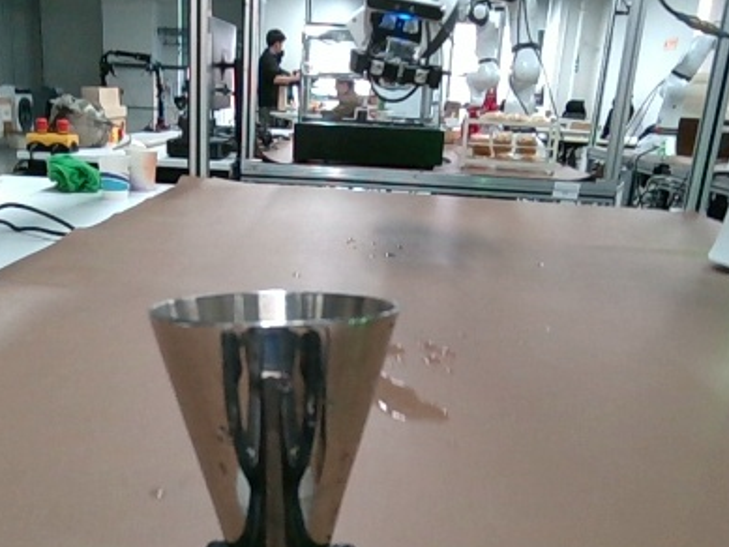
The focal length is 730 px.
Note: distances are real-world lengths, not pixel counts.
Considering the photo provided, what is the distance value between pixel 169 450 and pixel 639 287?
714 mm

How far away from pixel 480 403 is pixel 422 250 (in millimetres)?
573

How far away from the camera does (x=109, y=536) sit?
342mm

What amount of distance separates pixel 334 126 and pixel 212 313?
224.5 cm

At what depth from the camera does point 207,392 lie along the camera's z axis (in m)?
0.12

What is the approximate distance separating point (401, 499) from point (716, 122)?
5.179ft

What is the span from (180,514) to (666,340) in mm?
549

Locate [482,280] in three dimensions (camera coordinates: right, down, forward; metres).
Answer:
(0.148, 0.010, 0.936)

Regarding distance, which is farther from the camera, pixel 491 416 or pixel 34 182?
pixel 34 182

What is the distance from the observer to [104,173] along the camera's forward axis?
146.5 centimetres

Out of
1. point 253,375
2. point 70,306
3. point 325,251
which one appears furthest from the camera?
point 325,251

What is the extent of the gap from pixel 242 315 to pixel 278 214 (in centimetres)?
119.0

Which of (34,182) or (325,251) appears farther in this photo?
(34,182)

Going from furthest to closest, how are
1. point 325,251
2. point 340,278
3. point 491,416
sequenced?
point 325,251
point 340,278
point 491,416

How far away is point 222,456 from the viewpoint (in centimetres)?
12.0

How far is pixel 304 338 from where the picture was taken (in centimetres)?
11.4

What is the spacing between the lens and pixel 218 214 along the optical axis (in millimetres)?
1280

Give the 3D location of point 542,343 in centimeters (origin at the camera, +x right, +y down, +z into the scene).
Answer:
(16.9, 6.8, 69.9)

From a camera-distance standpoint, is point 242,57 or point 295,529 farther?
point 242,57

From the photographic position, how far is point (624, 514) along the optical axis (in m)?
0.40

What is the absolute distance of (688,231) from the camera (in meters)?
1.46

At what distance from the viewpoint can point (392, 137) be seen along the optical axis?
2392 mm

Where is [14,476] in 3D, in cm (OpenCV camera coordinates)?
(-19.8, 11.4, 38.9)
